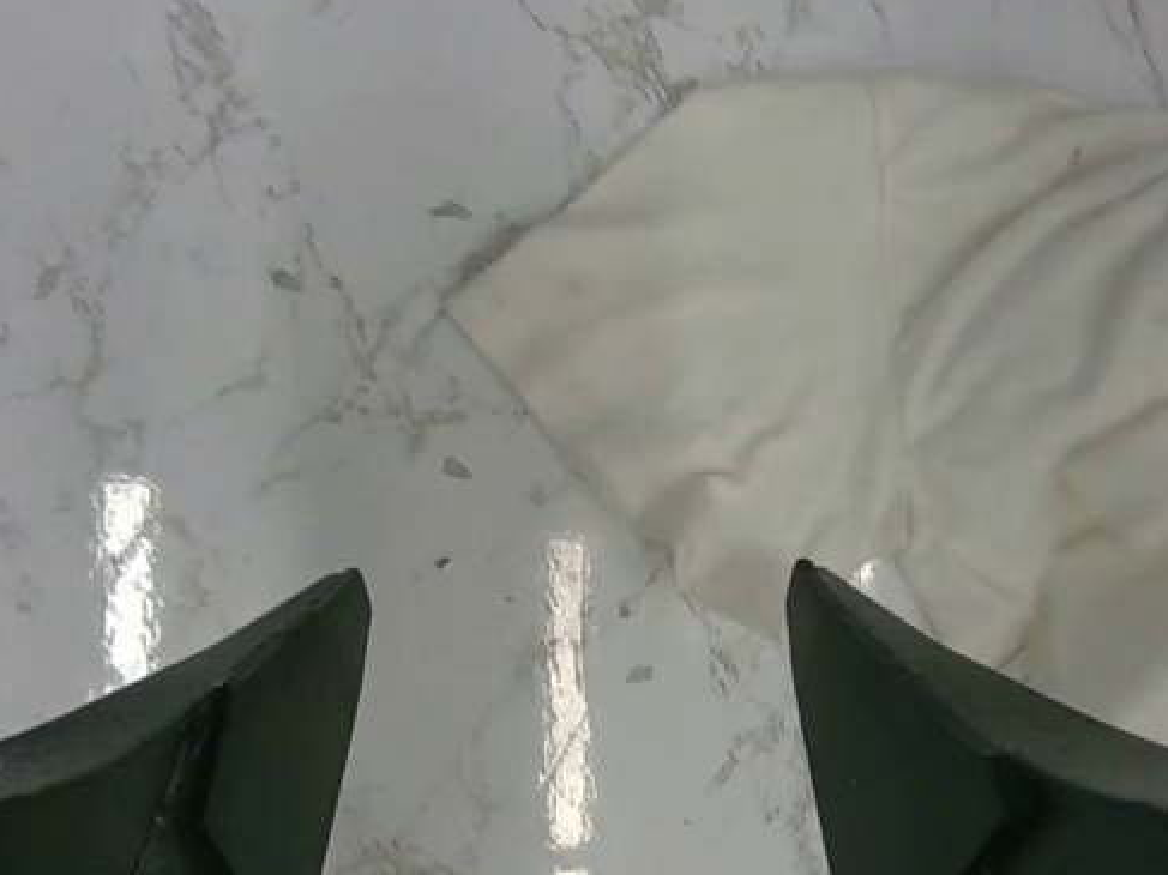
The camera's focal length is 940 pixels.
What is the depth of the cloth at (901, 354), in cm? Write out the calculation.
Actual size ≈ 21.1 cm
Edge pixels: (857, 567), (959, 84)
Apparent size = √((959 − 857)² + (567 − 84)²) = 494 px
Distance = focal length × actual size / apparent size = 940 × 21.1 / 494 = 40.1 cm
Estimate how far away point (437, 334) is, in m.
0.33
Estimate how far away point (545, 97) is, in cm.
34.3
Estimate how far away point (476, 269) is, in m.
0.34
